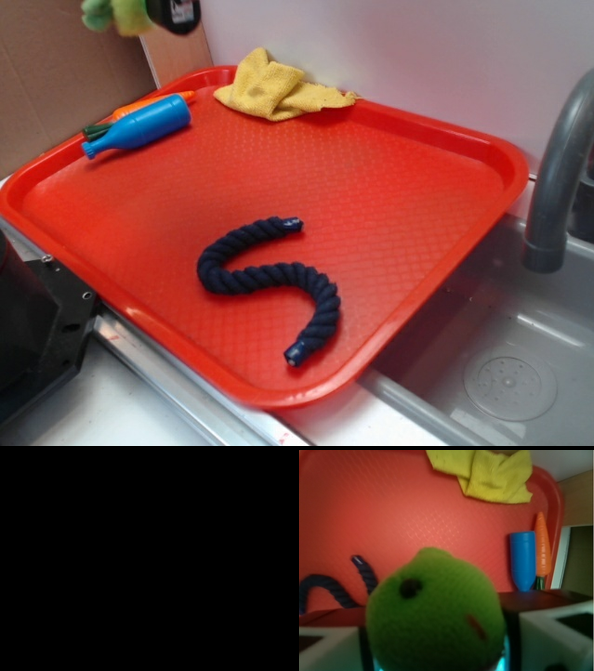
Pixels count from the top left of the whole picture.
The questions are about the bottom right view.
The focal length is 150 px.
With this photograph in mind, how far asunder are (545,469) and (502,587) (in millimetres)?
182

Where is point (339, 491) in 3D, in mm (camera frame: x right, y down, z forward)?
(-131, -94, 190)

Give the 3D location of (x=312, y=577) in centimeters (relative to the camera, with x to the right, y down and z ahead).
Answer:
(-17.0, 2.0, 19.2)

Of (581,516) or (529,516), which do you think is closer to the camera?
(581,516)

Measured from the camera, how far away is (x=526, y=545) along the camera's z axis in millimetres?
198

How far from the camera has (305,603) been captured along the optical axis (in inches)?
7.89

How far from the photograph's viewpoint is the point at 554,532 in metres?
0.211

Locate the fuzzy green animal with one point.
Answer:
(435,611)

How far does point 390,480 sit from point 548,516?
23.4 cm

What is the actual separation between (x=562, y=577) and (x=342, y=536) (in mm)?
350

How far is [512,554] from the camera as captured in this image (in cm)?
21.0

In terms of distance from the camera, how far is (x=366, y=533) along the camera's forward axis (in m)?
0.201

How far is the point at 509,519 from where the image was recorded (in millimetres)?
222

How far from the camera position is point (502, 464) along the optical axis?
0.604 ft

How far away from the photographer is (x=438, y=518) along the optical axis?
0.689 feet

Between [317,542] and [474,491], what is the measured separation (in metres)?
0.222
